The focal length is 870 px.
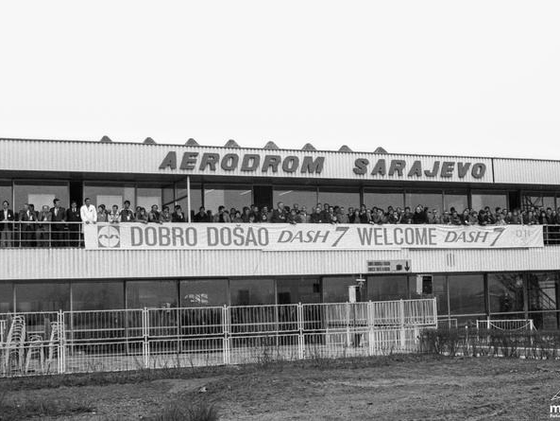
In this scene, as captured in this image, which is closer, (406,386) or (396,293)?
(406,386)

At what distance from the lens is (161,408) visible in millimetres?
16011

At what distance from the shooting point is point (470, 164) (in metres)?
36.8

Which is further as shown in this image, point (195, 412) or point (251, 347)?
point (251, 347)

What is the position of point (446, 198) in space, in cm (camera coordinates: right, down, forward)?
(737, -54, 3835)

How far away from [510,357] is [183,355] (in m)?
9.57

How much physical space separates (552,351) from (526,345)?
0.98m

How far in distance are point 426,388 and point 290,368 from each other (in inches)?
233

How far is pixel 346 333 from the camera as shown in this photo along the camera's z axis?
91.4 ft

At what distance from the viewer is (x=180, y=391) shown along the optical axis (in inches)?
751

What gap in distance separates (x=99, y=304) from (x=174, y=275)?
3034 millimetres

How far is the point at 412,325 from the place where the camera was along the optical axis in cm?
2853

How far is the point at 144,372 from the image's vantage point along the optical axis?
23406 millimetres

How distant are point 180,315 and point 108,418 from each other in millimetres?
11811

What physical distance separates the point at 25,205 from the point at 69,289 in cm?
332

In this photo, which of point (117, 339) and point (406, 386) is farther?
point (117, 339)

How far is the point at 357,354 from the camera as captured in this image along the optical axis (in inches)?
1070

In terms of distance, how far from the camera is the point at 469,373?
69.0 ft

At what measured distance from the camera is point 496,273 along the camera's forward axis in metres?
37.4

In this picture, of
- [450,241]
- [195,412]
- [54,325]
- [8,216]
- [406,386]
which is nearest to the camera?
[195,412]

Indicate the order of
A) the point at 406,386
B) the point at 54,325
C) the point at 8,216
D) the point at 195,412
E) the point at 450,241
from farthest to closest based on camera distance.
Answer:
1. the point at 450,241
2. the point at 8,216
3. the point at 54,325
4. the point at 406,386
5. the point at 195,412

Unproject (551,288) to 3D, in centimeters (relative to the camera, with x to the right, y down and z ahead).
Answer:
(1209, 345, 3853)

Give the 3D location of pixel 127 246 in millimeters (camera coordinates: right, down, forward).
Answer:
(-5247, 1238, 29935)
